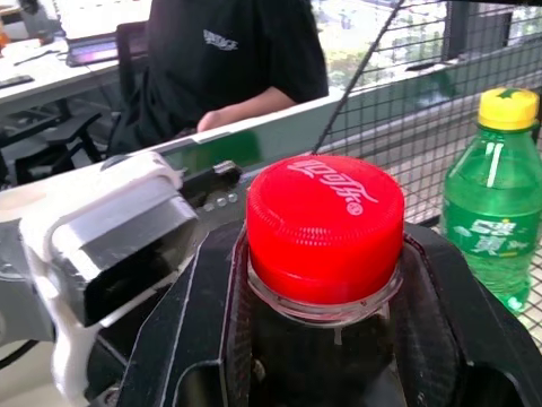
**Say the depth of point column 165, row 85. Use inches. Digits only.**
37.1

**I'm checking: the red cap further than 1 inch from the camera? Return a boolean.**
True

